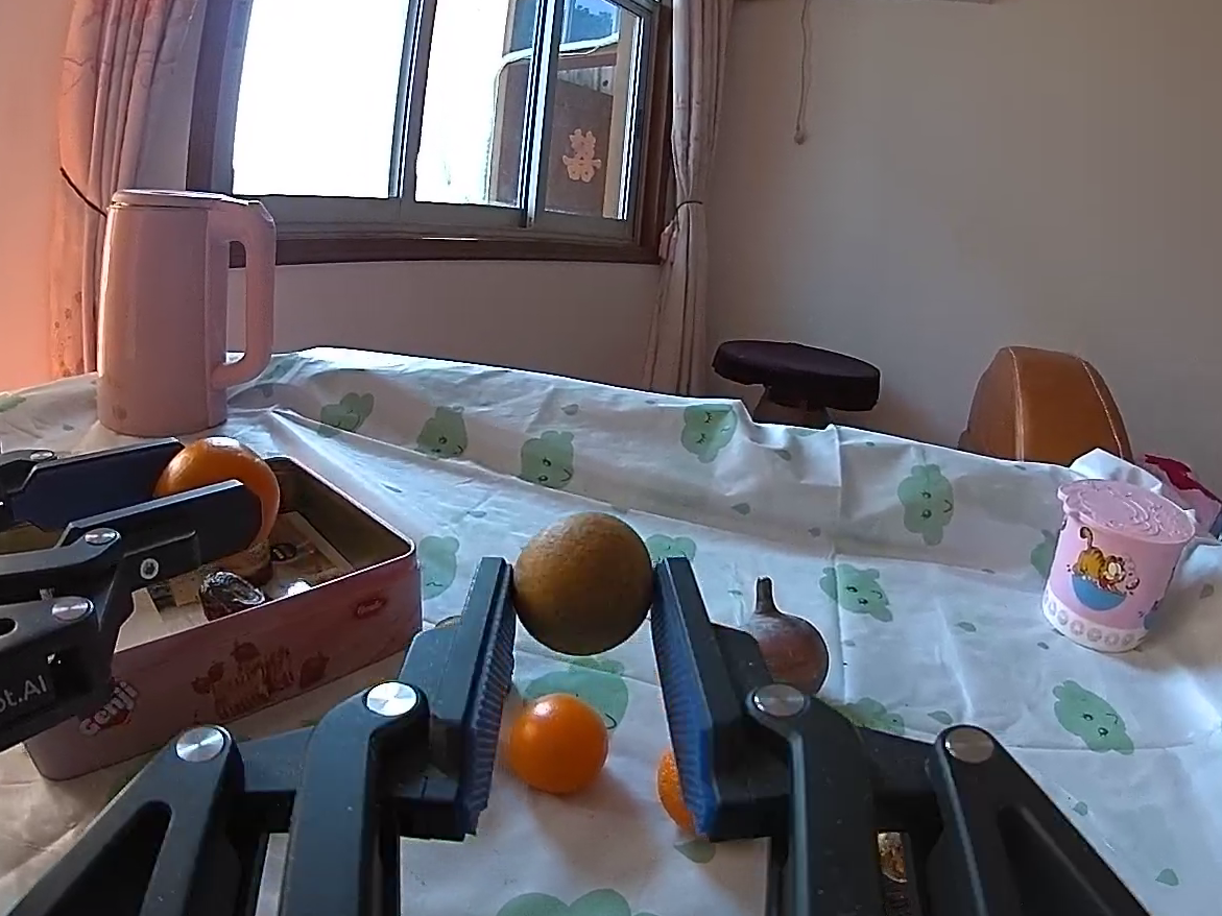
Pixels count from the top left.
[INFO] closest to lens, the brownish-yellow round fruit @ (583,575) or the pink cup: The brownish-yellow round fruit
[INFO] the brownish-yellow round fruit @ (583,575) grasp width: 1 inch
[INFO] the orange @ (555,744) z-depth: 8 inches
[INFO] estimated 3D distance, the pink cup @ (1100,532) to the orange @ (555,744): 13 inches
